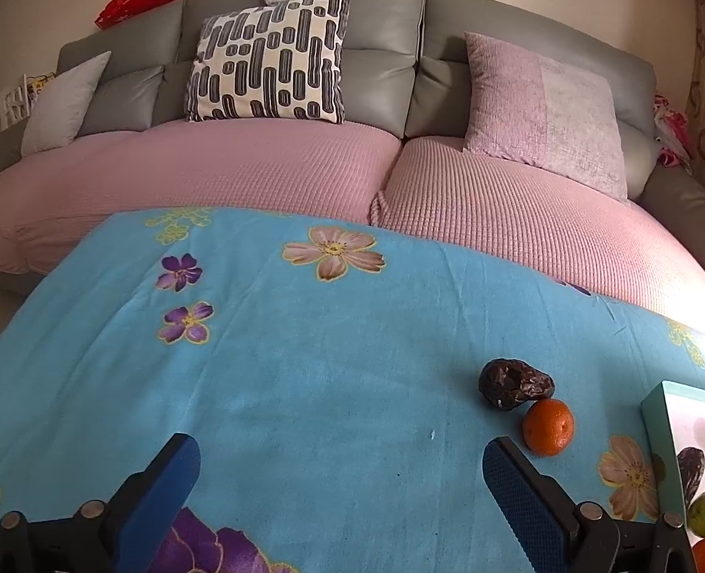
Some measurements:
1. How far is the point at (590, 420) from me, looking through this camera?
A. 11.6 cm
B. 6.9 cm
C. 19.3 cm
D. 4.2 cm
C. 19.3 cm
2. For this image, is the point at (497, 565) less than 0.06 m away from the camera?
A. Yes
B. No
B. No
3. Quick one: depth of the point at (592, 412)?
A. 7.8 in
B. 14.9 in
A. 7.8 in
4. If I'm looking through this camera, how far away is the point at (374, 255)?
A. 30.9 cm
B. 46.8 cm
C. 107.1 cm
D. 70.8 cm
A. 30.9 cm
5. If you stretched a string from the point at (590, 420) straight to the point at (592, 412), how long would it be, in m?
0.008 m
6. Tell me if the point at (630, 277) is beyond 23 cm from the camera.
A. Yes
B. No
A. Yes
